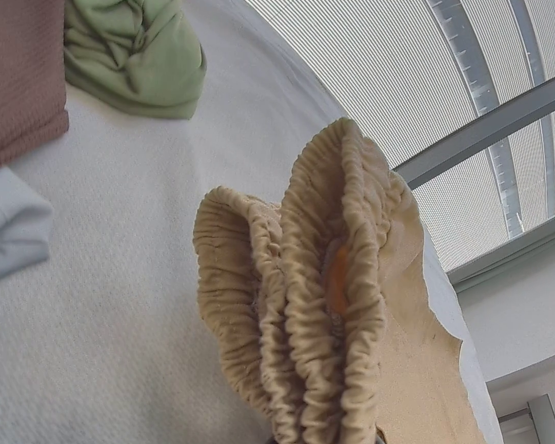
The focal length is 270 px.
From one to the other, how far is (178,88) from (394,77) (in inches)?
49.20

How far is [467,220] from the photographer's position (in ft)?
4.855

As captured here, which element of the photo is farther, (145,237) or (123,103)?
(123,103)

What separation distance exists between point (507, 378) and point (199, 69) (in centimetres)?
231.2

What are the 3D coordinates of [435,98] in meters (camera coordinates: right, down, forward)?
(0.738, -0.645, 1.142)

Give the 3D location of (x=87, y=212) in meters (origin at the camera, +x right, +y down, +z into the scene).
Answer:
(-0.068, -0.006, 0.087)

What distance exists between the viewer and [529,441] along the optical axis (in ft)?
3.490

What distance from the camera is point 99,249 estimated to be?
0.275 ft

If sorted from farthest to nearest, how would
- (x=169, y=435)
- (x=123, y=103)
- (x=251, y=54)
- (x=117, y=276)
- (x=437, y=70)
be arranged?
1. (x=437, y=70)
2. (x=251, y=54)
3. (x=123, y=103)
4. (x=117, y=276)
5. (x=169, y=435)

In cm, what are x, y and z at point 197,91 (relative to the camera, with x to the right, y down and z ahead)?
(-5.0, -8.2, 16.1)

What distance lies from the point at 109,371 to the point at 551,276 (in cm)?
232.7

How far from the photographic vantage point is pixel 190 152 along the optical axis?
0.490 feet

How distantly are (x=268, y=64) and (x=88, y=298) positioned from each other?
420 mm

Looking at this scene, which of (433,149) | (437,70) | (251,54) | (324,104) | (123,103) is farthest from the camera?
(433,149)

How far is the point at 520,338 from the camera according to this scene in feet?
4.059

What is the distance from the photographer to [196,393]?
0.252 ft

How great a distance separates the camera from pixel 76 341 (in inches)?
2.44

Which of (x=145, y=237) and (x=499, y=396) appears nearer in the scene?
(x=145, y=237)

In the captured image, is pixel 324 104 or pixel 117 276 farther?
pixel 324 104

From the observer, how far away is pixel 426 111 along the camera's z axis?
119.4cm

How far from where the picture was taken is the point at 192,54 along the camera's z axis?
151mm

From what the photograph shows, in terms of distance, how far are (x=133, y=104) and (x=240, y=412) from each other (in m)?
0.150

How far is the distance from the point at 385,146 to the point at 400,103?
235mm
